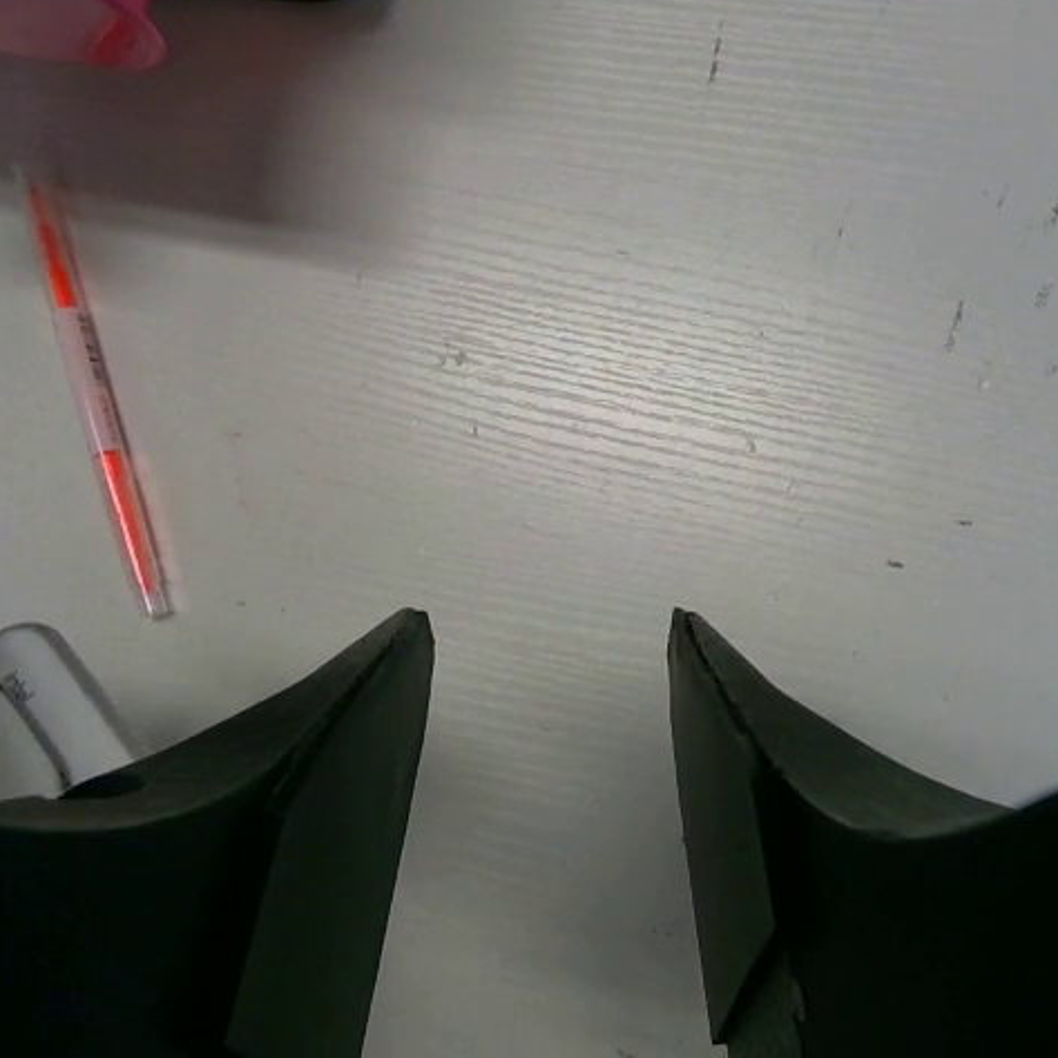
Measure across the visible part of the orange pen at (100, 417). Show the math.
Physical span: about 15.2 cm
Endpoints: (32, 176), (157, 616)
Span in the image = sqrt((157 - 32)^2 + (616 - 176)^2) = 457 px
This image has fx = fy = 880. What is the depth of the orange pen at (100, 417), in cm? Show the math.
Depth = focal length * physical span / span in the image = 880 * 15.2 / 457 = 29.3 cm
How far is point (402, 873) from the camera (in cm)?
26.3
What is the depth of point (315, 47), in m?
0.272
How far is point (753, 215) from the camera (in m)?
0.252
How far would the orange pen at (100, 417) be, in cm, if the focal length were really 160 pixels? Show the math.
Depth = focal length * physical span / span in the image = 160 * 15.2 / 457 = 5.3 cm
